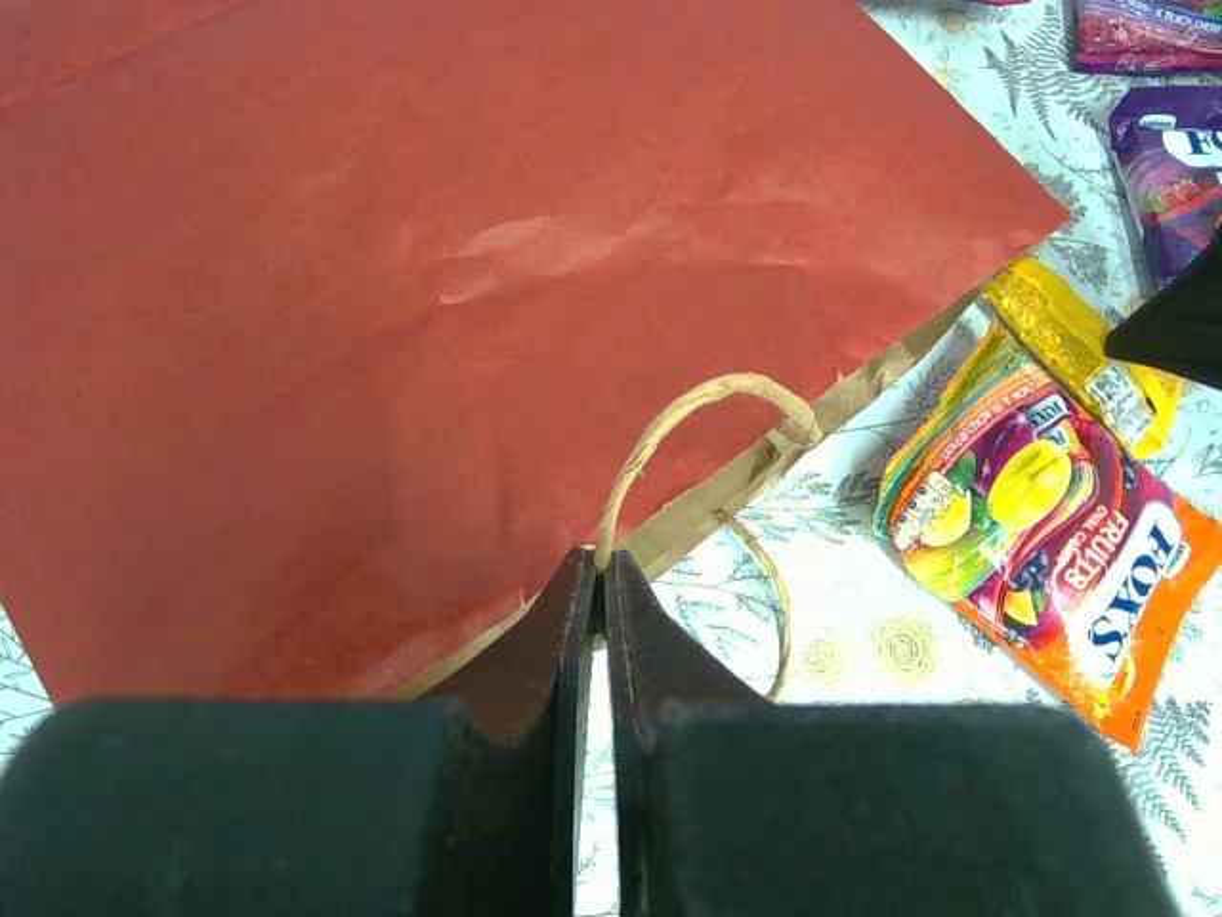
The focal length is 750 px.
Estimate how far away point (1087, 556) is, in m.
0.352
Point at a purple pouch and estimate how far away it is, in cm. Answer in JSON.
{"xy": [1165, 125], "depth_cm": 43.0}
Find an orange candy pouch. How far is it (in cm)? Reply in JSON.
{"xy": [1016, 507], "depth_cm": 35.0}
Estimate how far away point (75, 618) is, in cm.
16.7
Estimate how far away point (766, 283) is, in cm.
21.7
